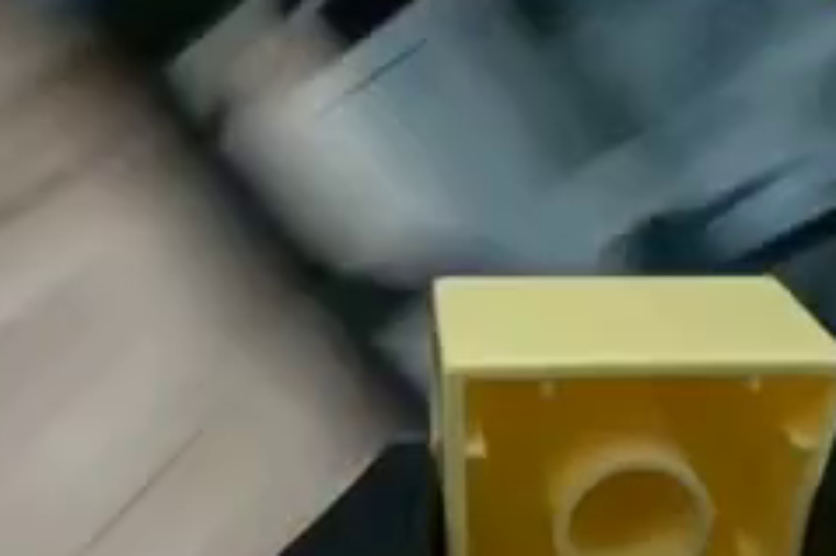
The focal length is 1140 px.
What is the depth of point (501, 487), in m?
0.09
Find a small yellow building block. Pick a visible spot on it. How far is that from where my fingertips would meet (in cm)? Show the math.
Where the fingertips would meet: pixel (597, 485), depth ≈ 11.0 cm
Small yellow building block: pixel (634, 414), depth ≈ 8.7 cm
Forward = object depth - fingertip depth = 8.7 - 11.0 = -2.3 cm
Right of the fingertips ≈ 0.1 cm
Down from the fingertips ≈ -0.9 cm
Total distance = √(forward² + right² + down²) = √((-2.3)² + 0.1² + (-0.9)²) = 2.5 cm
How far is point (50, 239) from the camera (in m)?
0.51
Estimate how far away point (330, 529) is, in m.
0.09
